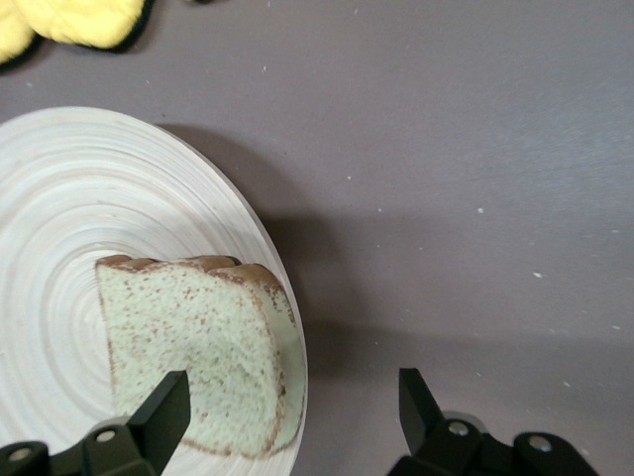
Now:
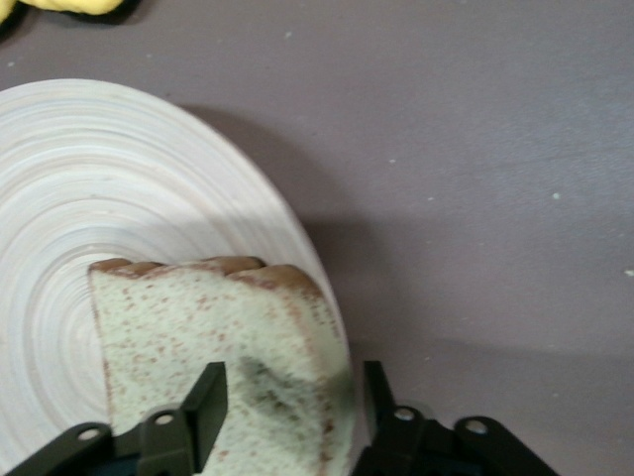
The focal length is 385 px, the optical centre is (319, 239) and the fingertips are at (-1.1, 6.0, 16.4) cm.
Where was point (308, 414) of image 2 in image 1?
[267, 382]
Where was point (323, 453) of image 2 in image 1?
[278, 412]
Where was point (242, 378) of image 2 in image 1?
[218, 354]
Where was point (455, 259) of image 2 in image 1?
[399, 260]
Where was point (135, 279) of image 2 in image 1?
[134, 273]
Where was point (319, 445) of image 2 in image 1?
[275, 406]
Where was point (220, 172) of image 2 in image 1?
[203, 186]
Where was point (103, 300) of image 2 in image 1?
[108, 290]
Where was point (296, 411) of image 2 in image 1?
[259, 380]
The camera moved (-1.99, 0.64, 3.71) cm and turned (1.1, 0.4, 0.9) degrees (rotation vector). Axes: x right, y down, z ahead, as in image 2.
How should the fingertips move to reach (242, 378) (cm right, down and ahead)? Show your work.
Same point in image 1: (218, 354)
Lens distortion: small
Corrected for the turn = (218, 354) rotated by (-1.1, -0.4, -0.9) degrees = (216, 364)
Disparity in x = 216 - 242 = -26 px
Pixels from centre = 216 - 319 = -103 px
Depth = (focal length × move right - pixels from centre × move ahead) / disparity = (385 × (-1.99) - (-103) × 3.71) / (-26) = (-766.15 - (-382.13)) / (-26) = -384.02 / (-26) = 14.8 cm
Right of the camera = (x - centre x) × depth / focal length = (242 - 319) × 14.8 / 385 = -3.0 cm
Down from the camera = (y - centre y) × depth / focal length = (378 - 239) × 14.8 / 385 = 5.3 cm
From the fingertips = (right, down, depth) - fingertips = (-3.0, 5.3, 14.8) - (-1.1, 6.0, 16.4) = (-1.9, -0.7, -1.6) cm
Would closing now pinch that exact spot? yes
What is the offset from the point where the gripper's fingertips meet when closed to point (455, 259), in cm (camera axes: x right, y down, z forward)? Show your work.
Same point in image 1: (399, 260)
Lens distortion: small
Corrected for the turn = (399, 260) rotated by (-1.1, -0.4, -0.9) degrees = (397, 266)
Disparity in x = 397 - 455 = -58 px
Pixels from centre = 397 - 319 = 78 px
Depth = (focal length × move right - pixels from centre × move ahead) / disparity = (385 × (-1.99) - 78 × 3.71) / (-58) = (-766.15 - 289.38) / (-58) = -1055.53 / (-58) = 18.2 cm
Right of the camera = (x - centre x) × depth / focal length = (455 - 319) × 18.2 / 385 = 6.4 cm
Down from the camera = (y - centre y) × depth / focal length = (259 - 239) × 18.2 / 385 = 0.9 cm
From the fingertips = (right, down, depth) - fingertips = (6.4, 0.9, 18.2) - (-1.1, 6.0, 16.4) = (7.5, -5.1, 1.8) cm
Would closing now pinch that exact spot? no
